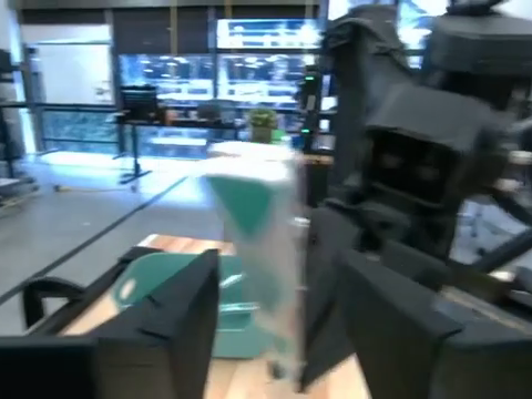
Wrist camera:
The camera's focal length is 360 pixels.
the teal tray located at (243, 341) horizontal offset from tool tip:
Left: 13 mm
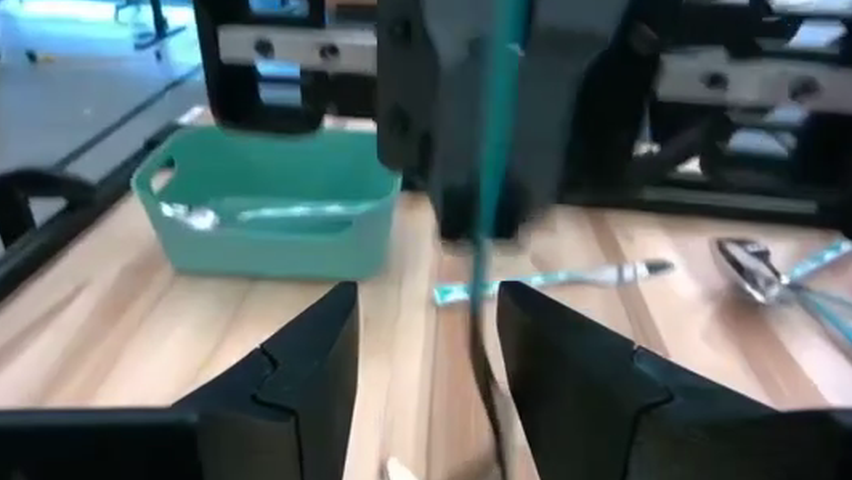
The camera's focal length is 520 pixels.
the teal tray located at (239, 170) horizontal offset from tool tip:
Left: 146 mm
